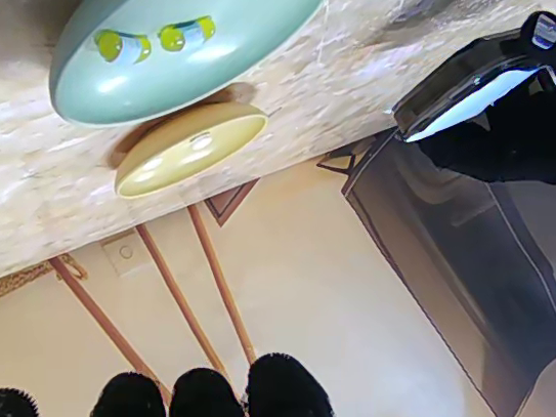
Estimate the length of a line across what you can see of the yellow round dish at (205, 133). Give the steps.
Physical span ≈ 8.7 cm
Edge pixels: (116, 180), (257, 110)
Span in pixels = √((257 - 116)² + (180 - 110)²) = 157 px
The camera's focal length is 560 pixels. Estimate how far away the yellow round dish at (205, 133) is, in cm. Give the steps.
Depth = focal length · physical span / span in pixels = 560 · 8.7 / 157 = 31.0 cm
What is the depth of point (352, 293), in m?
0.71
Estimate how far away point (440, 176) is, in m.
0.92
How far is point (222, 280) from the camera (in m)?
0.64
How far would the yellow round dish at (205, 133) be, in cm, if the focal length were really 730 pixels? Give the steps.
Depth = focal length · physical span / span in pixels = 730 · 8.7 / 157 = 40.5 cm
